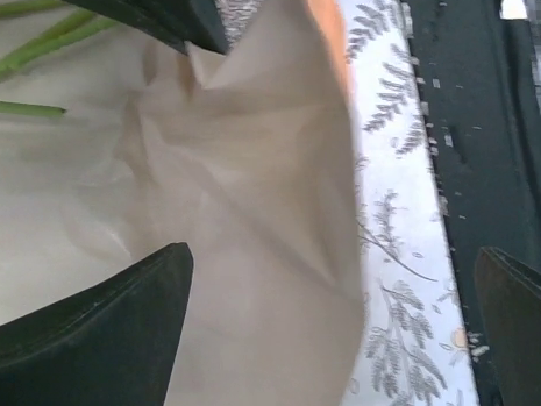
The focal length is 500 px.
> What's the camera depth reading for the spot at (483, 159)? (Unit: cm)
~23.7 centimeters
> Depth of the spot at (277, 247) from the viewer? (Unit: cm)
~24.9 centimeters
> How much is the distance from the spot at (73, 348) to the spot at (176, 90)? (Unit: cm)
~17.1 centimeters
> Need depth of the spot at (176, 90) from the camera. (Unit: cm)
~24.1 centimeters
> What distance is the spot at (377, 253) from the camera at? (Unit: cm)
~24.7 centimeters
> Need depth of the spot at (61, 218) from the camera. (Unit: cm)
~25.7 centimeters
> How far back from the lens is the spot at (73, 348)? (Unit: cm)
~8.9 centimeters
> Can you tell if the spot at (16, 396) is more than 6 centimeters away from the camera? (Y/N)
Y
